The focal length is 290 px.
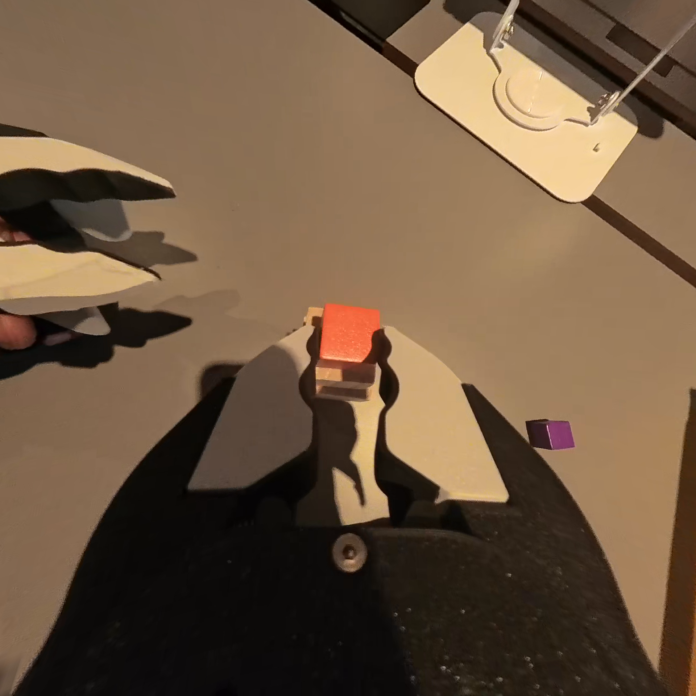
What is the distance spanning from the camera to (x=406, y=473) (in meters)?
0.067

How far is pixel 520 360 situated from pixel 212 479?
268 mm

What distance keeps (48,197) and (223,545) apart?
0.630 ft

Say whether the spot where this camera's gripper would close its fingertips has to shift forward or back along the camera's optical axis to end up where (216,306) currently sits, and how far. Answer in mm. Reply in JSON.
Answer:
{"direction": "forward", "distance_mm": 98}

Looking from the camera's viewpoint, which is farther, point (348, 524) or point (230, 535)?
point (348, 524)

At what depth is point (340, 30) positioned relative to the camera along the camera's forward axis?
31.8cm

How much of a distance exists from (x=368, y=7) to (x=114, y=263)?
42.1 cm

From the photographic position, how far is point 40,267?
0.386 feet

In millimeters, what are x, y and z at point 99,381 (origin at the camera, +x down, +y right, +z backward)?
(25, -187, -219)

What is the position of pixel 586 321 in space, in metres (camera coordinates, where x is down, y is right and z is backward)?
(-0.025, 0.224, -0.274)

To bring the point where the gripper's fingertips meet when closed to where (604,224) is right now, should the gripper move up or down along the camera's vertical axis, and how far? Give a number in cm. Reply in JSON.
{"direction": "up", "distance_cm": 11.7}

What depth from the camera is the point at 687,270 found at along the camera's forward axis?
0.299 metres

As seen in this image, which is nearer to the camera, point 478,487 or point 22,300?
point 478,487

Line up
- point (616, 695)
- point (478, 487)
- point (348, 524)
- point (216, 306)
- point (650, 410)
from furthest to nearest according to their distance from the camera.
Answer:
point (650, 410), point (216, 306), point (348, 524), point (478, 487), point (616, 695)

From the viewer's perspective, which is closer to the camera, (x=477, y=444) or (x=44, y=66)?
(x=477, y=444)

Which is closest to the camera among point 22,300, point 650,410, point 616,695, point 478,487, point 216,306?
point 616,695

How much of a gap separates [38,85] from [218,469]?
0.417 m

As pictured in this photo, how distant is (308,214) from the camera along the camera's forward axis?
0.878 ft

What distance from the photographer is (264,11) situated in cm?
31.2

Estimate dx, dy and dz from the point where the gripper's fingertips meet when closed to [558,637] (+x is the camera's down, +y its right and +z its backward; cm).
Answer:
(5.0, 2.9, 10.3)

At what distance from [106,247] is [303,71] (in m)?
0.260

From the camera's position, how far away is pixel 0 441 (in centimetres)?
20.4

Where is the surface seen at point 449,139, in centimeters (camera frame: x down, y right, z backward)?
(-21.6, 10.5, -30.2)

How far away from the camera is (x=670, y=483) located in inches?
9.80

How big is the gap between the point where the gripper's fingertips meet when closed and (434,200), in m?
0.212

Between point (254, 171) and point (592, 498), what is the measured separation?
40.8 cm

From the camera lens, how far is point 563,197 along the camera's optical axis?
0.975ft
